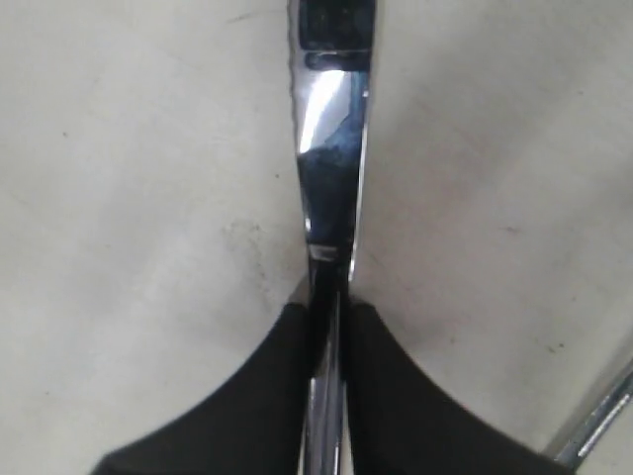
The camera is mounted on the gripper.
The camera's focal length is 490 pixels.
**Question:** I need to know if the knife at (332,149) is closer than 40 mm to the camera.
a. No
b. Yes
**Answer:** a

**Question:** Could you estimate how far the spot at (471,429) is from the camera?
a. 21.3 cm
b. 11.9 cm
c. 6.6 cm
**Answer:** c

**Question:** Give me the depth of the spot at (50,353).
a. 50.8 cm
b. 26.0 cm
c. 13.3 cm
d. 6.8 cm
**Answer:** c

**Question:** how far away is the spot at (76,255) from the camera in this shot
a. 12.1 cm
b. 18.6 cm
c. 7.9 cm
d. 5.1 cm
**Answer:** a

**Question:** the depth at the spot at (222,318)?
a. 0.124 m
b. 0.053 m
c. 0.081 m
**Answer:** a

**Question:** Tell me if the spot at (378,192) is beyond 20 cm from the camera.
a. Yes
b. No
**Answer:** b

